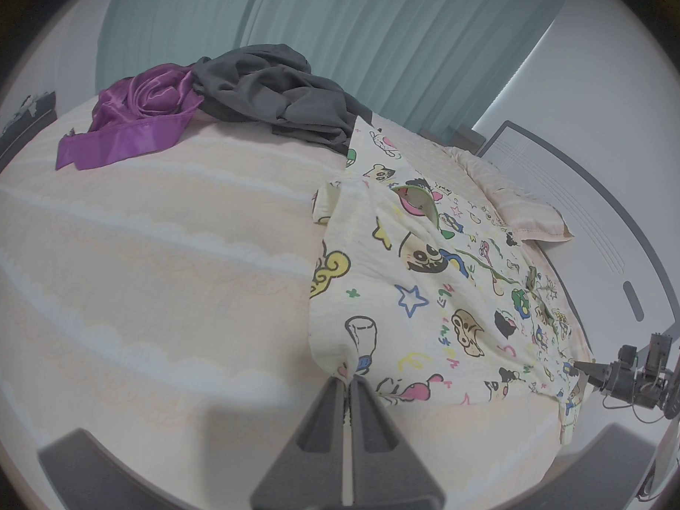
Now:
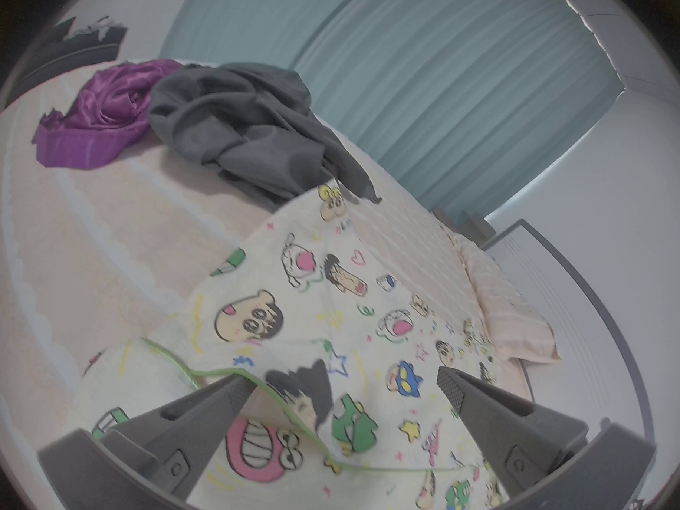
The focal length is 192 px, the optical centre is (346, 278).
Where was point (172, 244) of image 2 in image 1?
[285, 171]
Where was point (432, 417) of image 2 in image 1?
[484, 258]
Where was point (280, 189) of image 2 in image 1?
[331, 127]
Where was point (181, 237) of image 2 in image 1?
[288, 167]
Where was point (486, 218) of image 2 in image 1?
[473, 128]
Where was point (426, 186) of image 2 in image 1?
[407, 112]
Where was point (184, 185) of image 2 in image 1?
[257, 141]
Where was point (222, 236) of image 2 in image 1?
[311, 163]
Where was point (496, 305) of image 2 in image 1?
[503, 197]
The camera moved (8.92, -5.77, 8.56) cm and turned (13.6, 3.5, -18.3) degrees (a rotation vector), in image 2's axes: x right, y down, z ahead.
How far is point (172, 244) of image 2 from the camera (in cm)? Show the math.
In image 1: (285, 171)
Lens distortion: too large to triangulate
Estimated depth ≈ 11.4 cm
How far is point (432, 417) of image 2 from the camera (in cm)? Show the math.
In image 1: (484, 258)
Lens distortion: too large to triangulate
Estimated depth ≈ 17.1 cm
